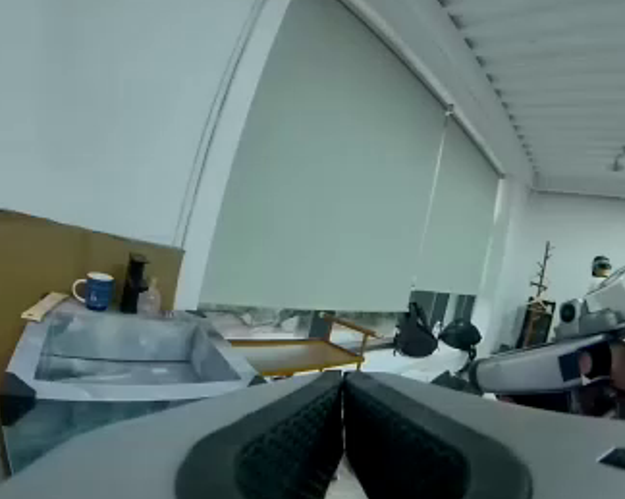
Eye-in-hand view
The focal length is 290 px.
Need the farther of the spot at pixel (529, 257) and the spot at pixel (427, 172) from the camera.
The spot at pixel (529, 257)

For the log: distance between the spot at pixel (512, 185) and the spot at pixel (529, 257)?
3.9 feet

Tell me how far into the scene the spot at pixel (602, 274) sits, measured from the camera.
7.5 feet

